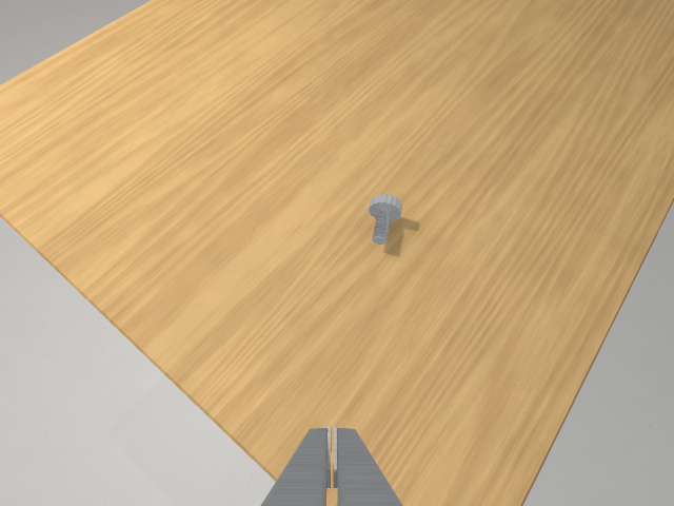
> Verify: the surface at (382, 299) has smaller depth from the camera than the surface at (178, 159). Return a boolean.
true
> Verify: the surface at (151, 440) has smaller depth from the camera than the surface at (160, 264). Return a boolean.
false
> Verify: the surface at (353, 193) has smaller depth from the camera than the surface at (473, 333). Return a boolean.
false
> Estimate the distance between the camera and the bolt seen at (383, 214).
~35.9cm
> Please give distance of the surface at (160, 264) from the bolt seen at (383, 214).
~19.5cm
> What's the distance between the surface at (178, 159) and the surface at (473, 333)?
~31.7cm
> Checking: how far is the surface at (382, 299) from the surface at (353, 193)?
~11.0cm
